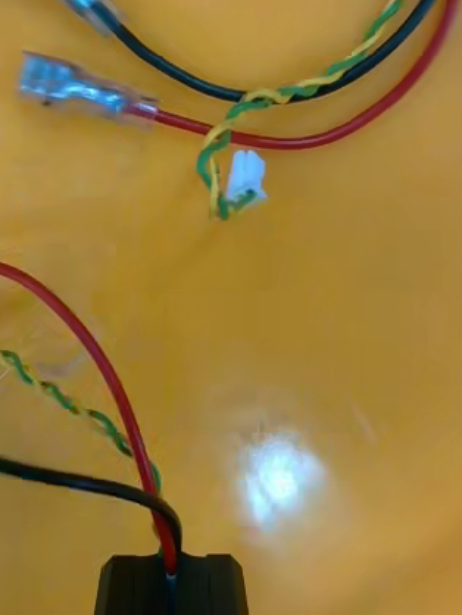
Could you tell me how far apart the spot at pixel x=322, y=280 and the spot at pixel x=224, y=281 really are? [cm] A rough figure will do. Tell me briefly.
Around 2 cm, point to point.
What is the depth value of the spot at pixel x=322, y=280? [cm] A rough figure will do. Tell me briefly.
Roughly 11 cm.
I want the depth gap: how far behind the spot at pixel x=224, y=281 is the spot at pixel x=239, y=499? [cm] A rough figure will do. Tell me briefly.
Approximately 2 cm.
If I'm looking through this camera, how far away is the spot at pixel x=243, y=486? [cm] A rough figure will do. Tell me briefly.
13 cm, roughly.
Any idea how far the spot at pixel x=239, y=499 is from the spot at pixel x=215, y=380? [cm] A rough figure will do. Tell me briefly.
Straight line: 3 cm.
